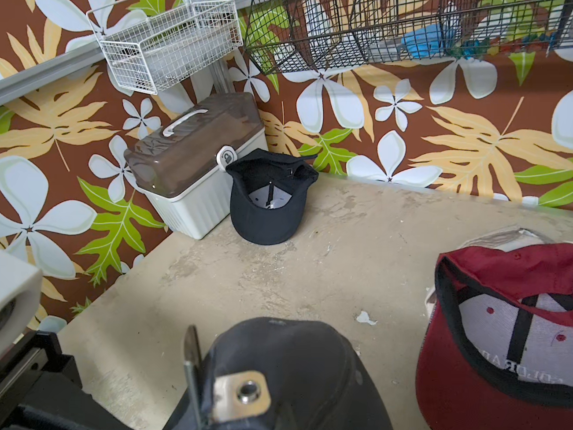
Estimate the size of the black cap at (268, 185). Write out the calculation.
Actual size ≈ 21.1 cm
Edge pixels: (258, 243), (275, 153)
Apparent size = √((275 − 258)² + (243 − 153)²) = 92 px
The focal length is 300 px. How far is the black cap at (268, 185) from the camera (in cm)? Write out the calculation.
Distance = focal length × actual size / apparent size = 300 × 21.1 / 92 = 68.8 cm
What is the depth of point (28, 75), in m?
0.533
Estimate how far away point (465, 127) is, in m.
0.553
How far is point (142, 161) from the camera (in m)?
0.641
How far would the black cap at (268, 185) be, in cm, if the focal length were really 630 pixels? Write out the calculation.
Distance = focal length × actual size / apparent size = 630 × 21.1 / 92 = 144.5 cm
